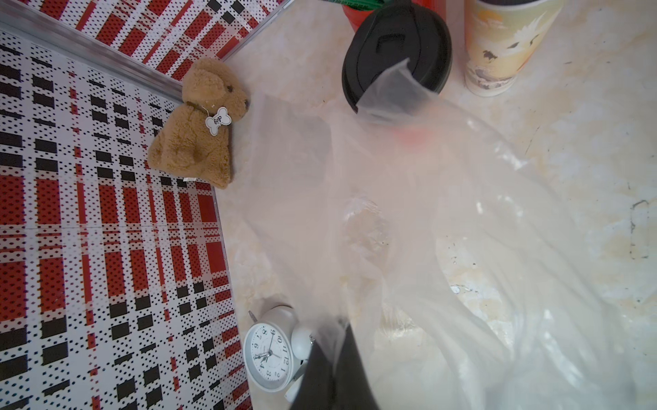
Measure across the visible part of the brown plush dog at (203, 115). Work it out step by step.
Actual size: about 21.6 cm
Opposite edges: (186, 176), (219, 61)
Apparent size = sqrt((219 - 186)^2 + (176 - 61)^2) = 120 px
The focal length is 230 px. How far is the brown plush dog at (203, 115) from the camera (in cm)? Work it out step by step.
Depth = focal length * actual size / apparent size = 230 * 21.6 / 120 = 41.4 cm
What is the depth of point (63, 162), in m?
0.37
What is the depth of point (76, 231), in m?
0.36
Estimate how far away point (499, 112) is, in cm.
29.9
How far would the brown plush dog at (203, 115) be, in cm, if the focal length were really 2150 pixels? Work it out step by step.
Depth = focal length * actual size / apparent size = 2150 * 21.6 / 120 = 387.0 cm
